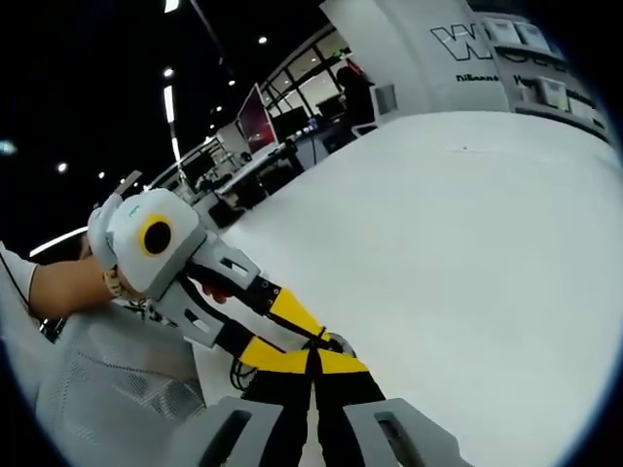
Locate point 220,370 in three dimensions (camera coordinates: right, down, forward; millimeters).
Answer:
(-104, 137, 182)

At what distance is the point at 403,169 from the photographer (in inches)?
12.41

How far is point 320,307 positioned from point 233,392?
12.6cm

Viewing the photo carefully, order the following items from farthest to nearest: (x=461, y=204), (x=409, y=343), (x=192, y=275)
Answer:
1. (x=461, y=204)
2. (x=192, y=275)
3. (x=409, y=343)

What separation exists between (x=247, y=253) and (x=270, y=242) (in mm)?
49

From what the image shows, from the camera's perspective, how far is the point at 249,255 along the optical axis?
0.345m

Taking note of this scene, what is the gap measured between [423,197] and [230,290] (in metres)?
0.244

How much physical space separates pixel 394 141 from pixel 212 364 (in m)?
0.580

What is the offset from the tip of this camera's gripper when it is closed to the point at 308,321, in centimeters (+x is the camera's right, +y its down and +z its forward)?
(-0.8, -0.9, 1.2)

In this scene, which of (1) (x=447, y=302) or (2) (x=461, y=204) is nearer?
(1) (x=447, y=302)

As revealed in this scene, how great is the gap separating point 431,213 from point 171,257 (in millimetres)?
250

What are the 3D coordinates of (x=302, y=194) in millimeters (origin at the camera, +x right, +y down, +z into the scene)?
(-27, -115, 444)

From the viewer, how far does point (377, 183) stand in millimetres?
320

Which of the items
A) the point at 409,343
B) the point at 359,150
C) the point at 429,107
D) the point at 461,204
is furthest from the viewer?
the point at 429,107

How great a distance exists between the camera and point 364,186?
13.05 inches

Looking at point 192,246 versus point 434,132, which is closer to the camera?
point 192,246

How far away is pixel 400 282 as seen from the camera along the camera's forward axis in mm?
168

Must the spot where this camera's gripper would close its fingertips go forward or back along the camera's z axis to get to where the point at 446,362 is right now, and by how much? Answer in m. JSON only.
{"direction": "back", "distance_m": 0.026}

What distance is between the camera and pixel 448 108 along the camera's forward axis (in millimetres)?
949

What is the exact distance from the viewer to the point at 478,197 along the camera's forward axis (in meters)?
0.185

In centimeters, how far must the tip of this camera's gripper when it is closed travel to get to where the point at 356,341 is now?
3.9

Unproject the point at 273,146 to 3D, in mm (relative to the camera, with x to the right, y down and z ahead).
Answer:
(-126, -307, 572)

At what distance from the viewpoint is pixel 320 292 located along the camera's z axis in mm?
206

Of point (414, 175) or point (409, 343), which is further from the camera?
point (414, 175)

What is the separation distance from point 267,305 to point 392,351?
0.096m

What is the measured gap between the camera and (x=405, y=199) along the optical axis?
0.821 feet

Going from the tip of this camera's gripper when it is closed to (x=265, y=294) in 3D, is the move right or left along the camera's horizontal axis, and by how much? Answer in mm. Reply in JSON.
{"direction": "left", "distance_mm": 39}
